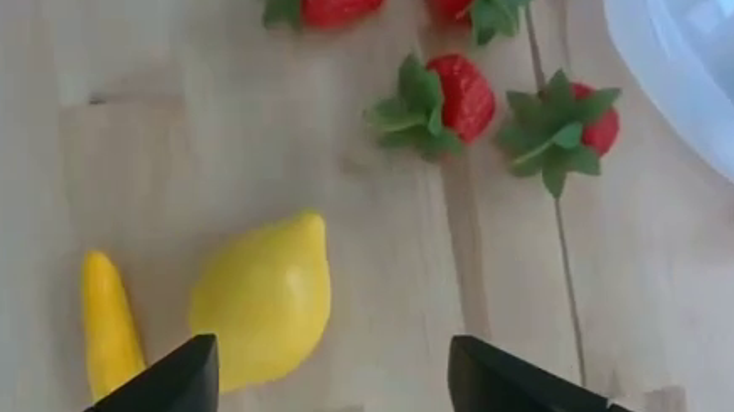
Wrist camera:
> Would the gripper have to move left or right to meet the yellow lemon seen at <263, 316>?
Left for the yellow lemon seen at <263, 316>.
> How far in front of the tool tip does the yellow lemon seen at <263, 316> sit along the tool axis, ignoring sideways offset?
Something like 1.9 in.
